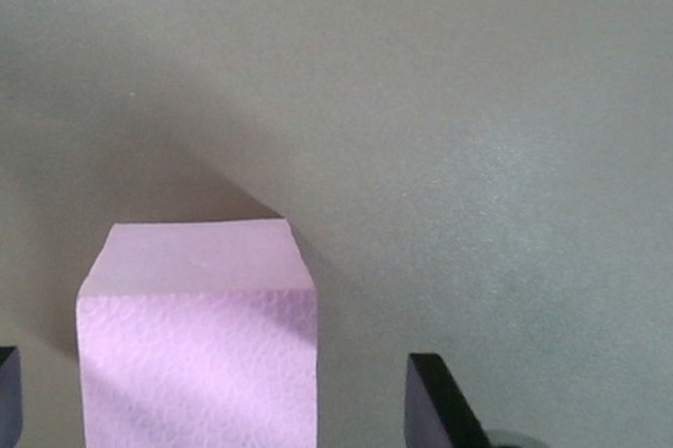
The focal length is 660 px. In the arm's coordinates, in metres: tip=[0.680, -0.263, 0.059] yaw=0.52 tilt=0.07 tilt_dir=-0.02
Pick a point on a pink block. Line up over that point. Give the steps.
Pink block: pixel (202, 393)
Where the gripper would land: (214, 385)
Offset right in the picture ≈ -0.002 m
Offset up in the picture ≈ 0.000 m
Picture right, in the arm's axes = (cos(yaw), sin(yaw)) = (cos(0.52), sin(0.52)) = (0.868, 0.497)
Picture up, in the arm's axes = (-sin(yaw), cos(yaw)) = (-0.497, 0.868)
Move = offset right · picture right + offset up · picture up = -0.002 · (0.868, 0.497) + 0.000 · (-0.497, 0.868) = (-0.002, -0.001) m
New position = tip + move = (0.680, -0.263) + (-0.002, -0.001) = (0.678, -0.264) m
Distance to move = √((-0.002)² + (-0.001)²) = 0.002 m
Lined up to begin with (within 0.02 m)? 0.002 < 0.02, so yes
